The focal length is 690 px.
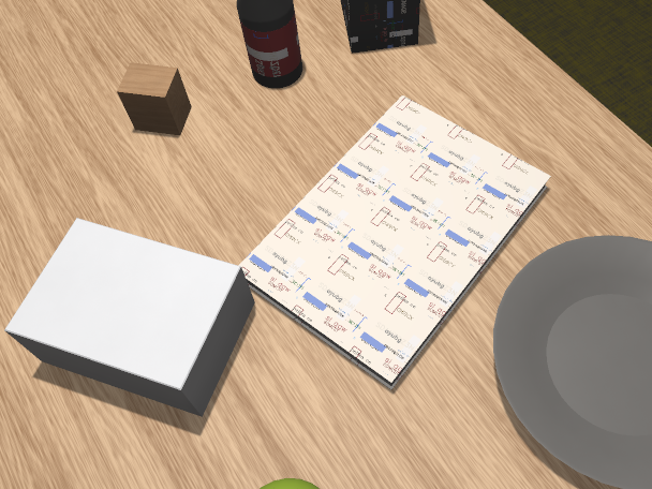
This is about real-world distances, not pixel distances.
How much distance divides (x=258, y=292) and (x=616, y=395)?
0.27 metres

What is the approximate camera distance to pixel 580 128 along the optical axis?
596mm

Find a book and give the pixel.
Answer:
[394,237]

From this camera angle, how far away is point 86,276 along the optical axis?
19.28 inches

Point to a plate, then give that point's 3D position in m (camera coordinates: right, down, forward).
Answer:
[633, 364], at (0.219, 0.085, 0.482)

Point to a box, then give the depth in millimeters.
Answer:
(135,314), 471 millimeters

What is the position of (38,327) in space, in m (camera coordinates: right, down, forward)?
(-0.192, 0.055, 0.472)

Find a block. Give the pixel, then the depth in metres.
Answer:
(154, 99), 0.588 metres

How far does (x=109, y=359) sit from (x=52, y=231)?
0.18 meters

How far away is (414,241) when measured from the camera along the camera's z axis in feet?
1.75

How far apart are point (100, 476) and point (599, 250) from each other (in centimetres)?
39.3

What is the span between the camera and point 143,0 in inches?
28.39

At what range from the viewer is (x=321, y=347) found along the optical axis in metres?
0.51

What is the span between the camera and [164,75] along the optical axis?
59.6cm

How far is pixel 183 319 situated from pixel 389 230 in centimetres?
17.3

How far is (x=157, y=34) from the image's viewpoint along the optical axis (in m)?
0.69

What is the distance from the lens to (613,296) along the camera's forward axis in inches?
20.04

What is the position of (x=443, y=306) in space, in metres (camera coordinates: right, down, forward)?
(0.086, 0.045, 0.503)
